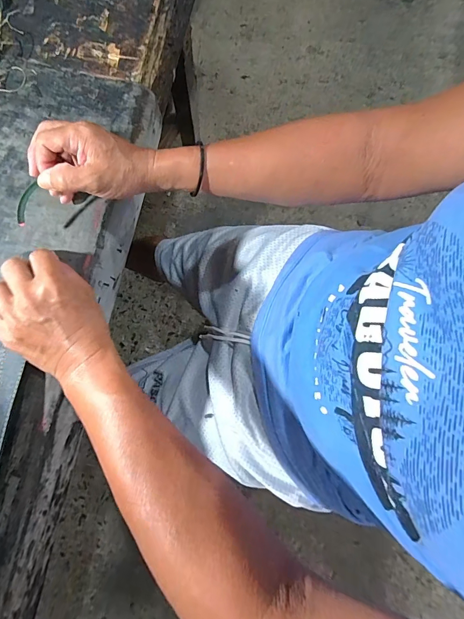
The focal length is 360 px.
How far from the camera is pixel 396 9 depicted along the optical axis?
128.5cm

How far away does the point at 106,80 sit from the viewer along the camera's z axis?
377 millimetres

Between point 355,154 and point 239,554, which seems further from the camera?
point 355,154

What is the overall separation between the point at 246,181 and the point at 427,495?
26.9 cm

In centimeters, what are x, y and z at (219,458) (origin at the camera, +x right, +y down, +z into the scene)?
(-2.3, 18.3, 51.2)

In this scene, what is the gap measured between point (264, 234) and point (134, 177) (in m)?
0.25

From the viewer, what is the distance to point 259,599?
24.7cm

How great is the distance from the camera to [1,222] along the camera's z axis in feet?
1.18

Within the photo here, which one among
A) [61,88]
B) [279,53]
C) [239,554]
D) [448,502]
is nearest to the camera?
[448,502]

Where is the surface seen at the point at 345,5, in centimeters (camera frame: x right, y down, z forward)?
(43.2, -116.2, 127.0)

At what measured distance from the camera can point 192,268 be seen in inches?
24.46

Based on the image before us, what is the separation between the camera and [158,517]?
0.878 ft

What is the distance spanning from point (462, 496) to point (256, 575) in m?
0.13

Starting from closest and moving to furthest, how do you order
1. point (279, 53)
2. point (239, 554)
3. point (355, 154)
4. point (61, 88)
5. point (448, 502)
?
point (448, 502) < point (239, 554) < point (355, 154) < point (61, 88) < point (279, 53)

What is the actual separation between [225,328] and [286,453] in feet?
0.52

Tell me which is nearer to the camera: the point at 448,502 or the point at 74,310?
the point at 448,502

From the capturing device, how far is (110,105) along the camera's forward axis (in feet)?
1.23

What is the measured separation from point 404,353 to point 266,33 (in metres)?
1.47

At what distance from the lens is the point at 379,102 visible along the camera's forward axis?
1278mm

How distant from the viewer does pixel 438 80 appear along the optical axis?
4.256 feet

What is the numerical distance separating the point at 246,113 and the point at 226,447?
44.36 inches

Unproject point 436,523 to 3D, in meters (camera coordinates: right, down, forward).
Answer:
(0.103, 0.106, 0.231)

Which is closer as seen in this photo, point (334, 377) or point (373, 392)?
point (373, 392)
